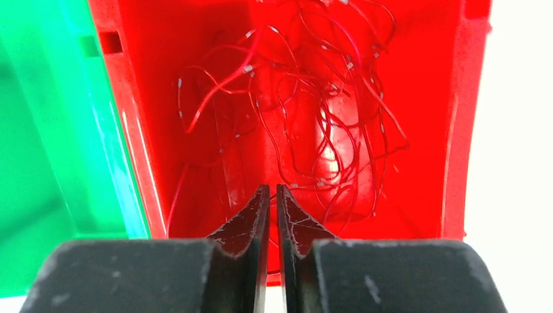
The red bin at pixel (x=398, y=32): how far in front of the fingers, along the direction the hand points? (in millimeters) roughly 61 millimeters
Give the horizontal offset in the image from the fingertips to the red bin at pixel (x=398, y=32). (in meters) right: 0.066 meters
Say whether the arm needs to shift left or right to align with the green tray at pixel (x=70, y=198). left
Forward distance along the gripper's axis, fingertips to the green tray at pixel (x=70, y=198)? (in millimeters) roughly 23 millimeters
